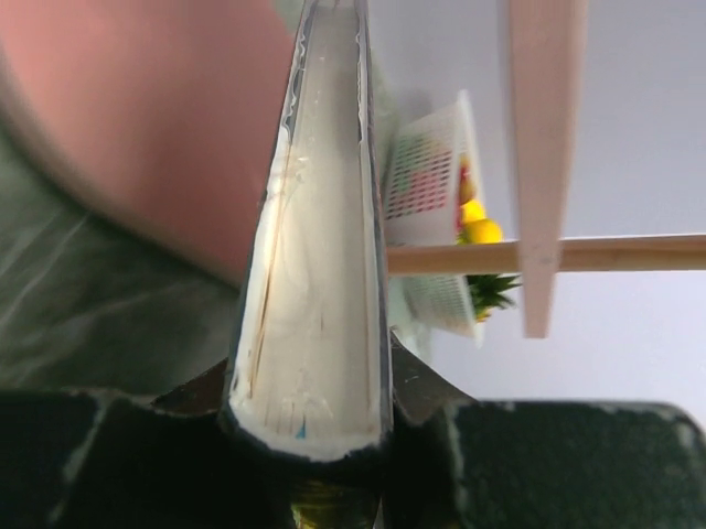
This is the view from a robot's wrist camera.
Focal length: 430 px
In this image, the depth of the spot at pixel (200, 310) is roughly 0.259 metres.
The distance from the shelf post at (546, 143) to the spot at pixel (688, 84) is 0.550 metres.
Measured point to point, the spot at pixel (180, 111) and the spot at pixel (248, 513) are 0.196 metres apart.
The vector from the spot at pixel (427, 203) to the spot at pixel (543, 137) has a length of 0.376 metres.
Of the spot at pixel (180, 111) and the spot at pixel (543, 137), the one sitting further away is the spot at pixel (180, 111).
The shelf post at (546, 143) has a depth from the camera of 0.142 metres.
